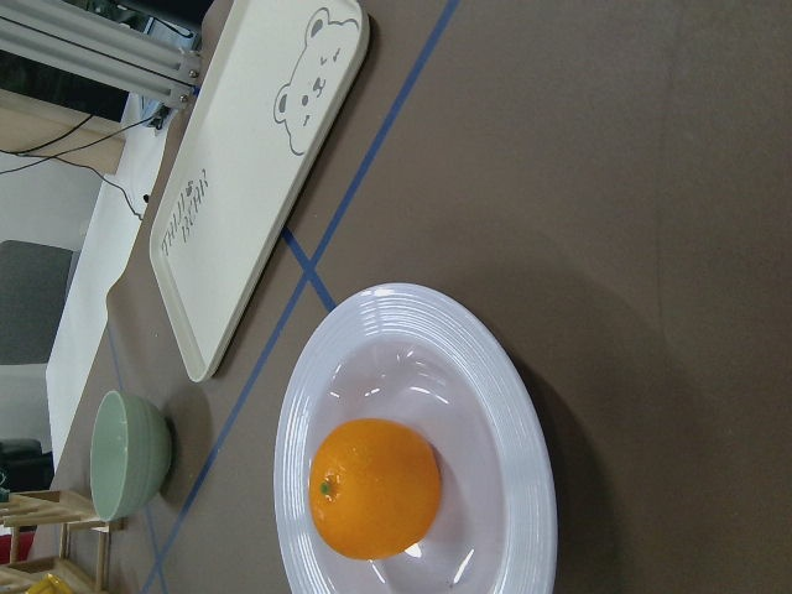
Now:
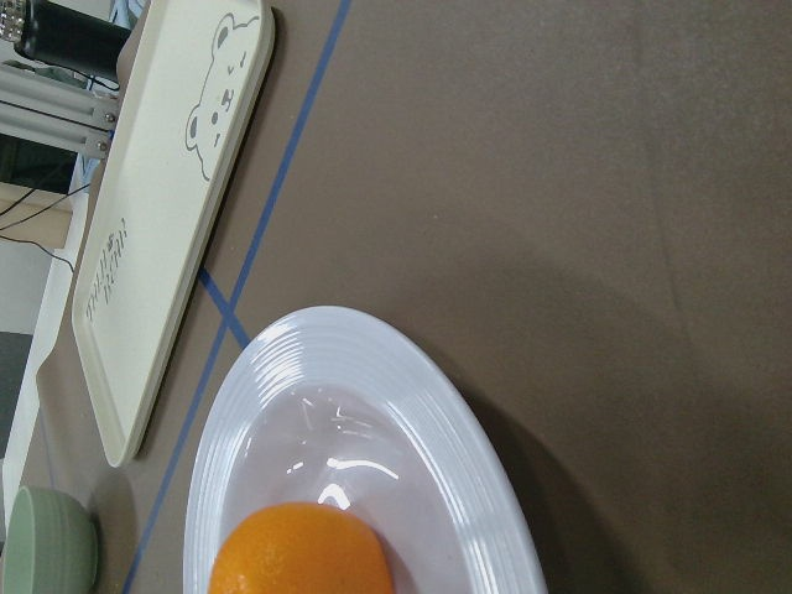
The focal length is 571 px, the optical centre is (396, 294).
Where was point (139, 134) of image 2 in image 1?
[223, 95]
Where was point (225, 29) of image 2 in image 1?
[320, 21]
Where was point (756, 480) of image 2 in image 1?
[690, 428]
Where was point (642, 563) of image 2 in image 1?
[614, 474]
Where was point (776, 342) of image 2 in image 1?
[715, 346]
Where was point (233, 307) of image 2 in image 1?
[314, 264]
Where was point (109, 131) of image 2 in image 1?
[192, 86]
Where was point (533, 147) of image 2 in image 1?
[576, 187]
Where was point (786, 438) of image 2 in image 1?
[711, 405]
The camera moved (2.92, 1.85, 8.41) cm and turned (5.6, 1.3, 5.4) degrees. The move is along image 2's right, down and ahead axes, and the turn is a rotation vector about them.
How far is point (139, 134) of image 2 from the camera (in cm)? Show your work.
Match in image 1: (223, 95)
Lens distortion: small
Without the rotation = (223, 95) rotated by (-5.6, -1.3, -5.4) degrees = (199, 172)
Disparity in x = 199 - 139 = 60 px
Pixels from centre = 199 - 396 = -197 px
Depth = (focal length * move right - pixels from centre * move ahead) / disparity = (571 * 2.92 - (-197) * 8.41) / 60 = (1667.32 - (-1656.77)) / 60 = 3324.09 / 60 = 55.4 cm
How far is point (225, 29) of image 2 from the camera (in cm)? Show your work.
Match in image 1: (320, 21)
Lens distortion: small
Without the rotation = (320, 21) rotated by (-5.6, -1.3, -5.4) degrees = (288, 94)
Disparity in y = 94 - 29 = 65 px
Pixels from centre = 94 - 294 = -200 px
Depth = (focal length * move down - pixels from centre * move ahead) / disparity = (571 * 1.85 - (-200) * 8.41) / 65 = (1056.35 - (-1682)) / 65 = 2738.35 / 65 = 42.1 cm
